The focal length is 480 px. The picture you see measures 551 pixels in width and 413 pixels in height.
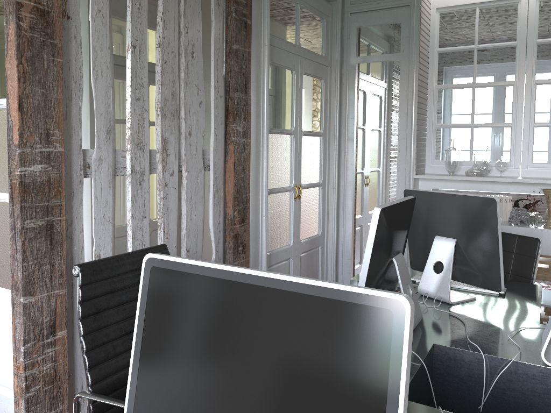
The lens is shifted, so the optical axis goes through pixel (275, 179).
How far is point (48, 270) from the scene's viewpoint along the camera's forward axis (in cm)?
176

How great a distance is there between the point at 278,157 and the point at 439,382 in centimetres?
195

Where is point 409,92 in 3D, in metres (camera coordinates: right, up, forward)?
(1.07, 0.70, 3.79)

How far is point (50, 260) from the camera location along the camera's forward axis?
5.79 feet

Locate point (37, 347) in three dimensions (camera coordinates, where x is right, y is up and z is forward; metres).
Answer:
(-0.86, -0.61, 1.73)

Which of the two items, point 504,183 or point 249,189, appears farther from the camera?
point 504,183

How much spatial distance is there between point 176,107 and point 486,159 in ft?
8.39

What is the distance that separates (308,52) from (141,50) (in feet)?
5.58

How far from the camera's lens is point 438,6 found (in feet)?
13.1

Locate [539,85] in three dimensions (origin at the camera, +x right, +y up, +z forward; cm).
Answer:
(204, 73, 367)

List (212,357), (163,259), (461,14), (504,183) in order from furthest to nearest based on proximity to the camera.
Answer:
1. (461,14)
2. (504,183)
3. (163,259)
4. (212,357)

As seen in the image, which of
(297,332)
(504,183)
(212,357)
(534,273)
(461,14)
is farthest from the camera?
(461,14)

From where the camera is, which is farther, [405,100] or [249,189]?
[405,100]

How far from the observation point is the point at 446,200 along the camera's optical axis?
7.05ft

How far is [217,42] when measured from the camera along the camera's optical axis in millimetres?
2638

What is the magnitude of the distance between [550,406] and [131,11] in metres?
2.17

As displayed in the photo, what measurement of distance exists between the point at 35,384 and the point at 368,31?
3.44 m

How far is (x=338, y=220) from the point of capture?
417 centimetres

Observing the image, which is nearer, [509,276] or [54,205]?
[54,205]

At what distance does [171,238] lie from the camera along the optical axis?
2390 millimetres

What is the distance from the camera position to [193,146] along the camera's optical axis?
2.51 meters

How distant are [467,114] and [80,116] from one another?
3139 mm

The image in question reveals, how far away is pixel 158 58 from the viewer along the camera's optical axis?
2.26 meters
